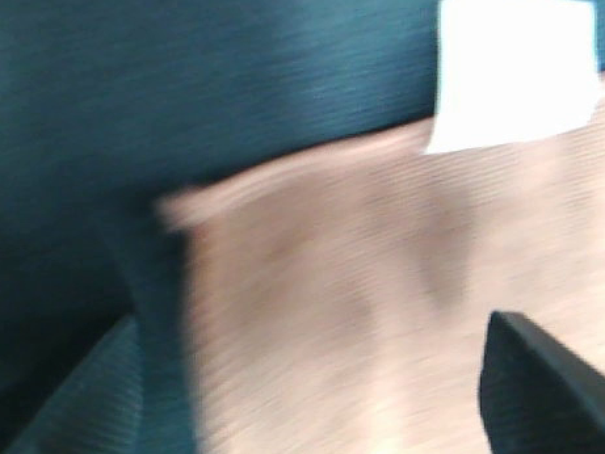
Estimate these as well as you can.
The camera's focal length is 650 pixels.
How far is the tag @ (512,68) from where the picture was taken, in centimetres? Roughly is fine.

13 cm

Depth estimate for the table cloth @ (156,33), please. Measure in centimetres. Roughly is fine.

11 cm

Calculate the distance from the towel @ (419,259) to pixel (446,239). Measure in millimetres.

7 mm

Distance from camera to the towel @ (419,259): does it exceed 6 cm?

Yep

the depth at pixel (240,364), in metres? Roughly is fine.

0.13 m

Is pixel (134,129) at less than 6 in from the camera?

Yep

